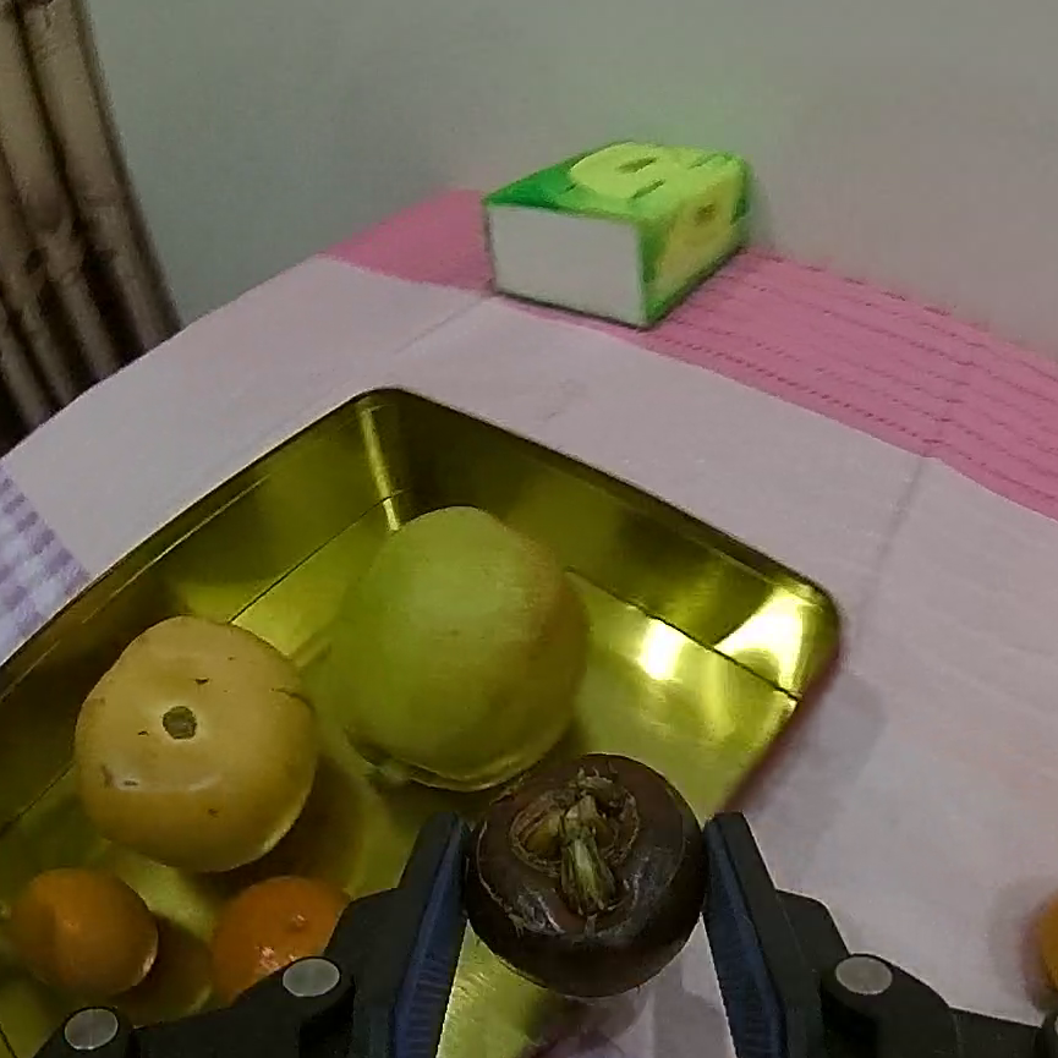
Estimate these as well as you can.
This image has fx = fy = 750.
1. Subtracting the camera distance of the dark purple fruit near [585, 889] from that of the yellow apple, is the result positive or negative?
positive
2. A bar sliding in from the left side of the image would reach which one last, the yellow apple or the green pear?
the green pear
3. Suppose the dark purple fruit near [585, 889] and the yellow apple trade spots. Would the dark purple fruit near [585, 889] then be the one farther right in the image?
no
